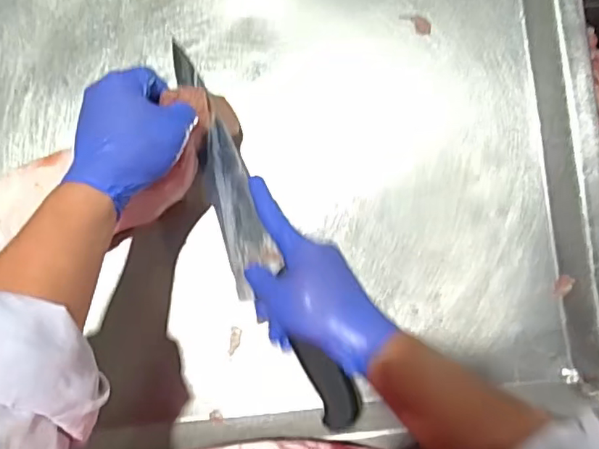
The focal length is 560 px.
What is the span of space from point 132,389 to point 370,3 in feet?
1.46

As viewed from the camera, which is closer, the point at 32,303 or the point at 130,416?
the point at 32,303

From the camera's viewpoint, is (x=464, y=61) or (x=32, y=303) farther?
(x=464, y=61)

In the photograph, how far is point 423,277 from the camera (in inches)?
21.62

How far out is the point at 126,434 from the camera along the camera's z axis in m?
0.52

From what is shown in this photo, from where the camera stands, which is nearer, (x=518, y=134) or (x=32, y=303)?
(x=32, y=303)

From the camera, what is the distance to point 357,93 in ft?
1.83

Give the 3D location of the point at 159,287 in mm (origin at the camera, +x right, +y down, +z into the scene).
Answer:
(-138, 62, 546)

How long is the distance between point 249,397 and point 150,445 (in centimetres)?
10.1

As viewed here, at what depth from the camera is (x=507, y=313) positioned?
53.5cm

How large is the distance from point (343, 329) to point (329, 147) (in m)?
0.22

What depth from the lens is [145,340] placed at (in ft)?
1.77

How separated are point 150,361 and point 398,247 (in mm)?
267

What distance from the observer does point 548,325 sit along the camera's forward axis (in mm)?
532

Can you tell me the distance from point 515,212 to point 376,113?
0.549ft

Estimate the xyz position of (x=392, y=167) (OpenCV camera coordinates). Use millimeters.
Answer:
(93, -57, 557)

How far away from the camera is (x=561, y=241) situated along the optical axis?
528mm

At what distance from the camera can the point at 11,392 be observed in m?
0.30

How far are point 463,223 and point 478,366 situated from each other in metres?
0.14

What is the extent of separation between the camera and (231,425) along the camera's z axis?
529 mm

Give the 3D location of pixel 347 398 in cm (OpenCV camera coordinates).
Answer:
(3.8, 13.7, 43.6)
